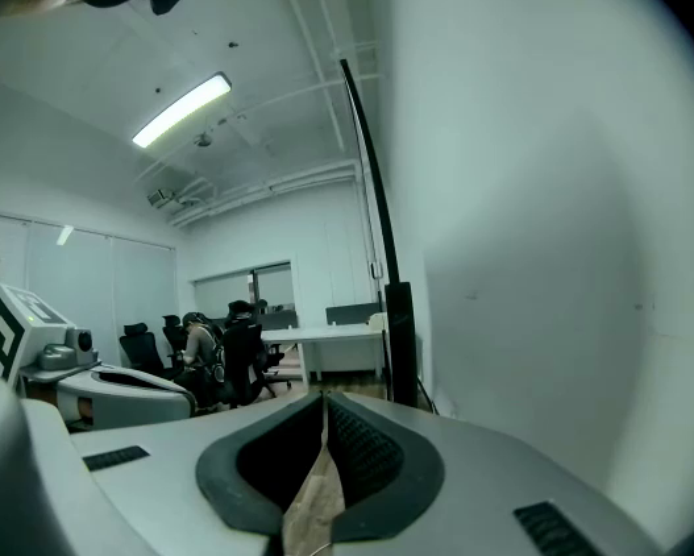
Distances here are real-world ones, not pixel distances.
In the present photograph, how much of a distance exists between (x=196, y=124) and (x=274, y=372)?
339.2 cm

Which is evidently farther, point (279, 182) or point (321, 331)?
point (279, 182)

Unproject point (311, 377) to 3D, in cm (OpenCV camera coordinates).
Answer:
(-49.2, 143.5, 263.1)

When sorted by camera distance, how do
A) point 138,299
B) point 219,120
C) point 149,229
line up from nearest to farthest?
point 219,120, point 138,299, point 149,229

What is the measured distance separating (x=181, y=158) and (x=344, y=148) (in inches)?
106.05

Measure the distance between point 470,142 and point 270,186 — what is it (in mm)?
2712

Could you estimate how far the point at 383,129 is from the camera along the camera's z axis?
90.88 inches

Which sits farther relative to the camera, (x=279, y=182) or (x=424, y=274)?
(x=279, y=182)

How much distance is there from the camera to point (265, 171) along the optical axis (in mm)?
3151

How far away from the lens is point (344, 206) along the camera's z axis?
111.56 inches

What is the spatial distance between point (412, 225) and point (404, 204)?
0.325 metres

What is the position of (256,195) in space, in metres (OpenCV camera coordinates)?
(-1.358, -1.280, 2.743)

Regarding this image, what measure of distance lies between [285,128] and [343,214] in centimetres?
157.8

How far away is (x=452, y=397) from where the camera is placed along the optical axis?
112.9cm

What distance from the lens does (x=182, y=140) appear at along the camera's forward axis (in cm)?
184.1

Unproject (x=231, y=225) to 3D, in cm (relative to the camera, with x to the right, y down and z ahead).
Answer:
(-198.0, -93.1, 305.7)

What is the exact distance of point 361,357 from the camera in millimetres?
2572

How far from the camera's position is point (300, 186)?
2787 mm

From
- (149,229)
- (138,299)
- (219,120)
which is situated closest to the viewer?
(219,120)

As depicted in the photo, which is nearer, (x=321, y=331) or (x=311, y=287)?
(x=321, y=331)

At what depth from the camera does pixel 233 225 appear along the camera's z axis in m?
3.052

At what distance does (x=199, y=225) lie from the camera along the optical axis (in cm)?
316.7

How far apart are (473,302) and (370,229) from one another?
197.1 centimetres
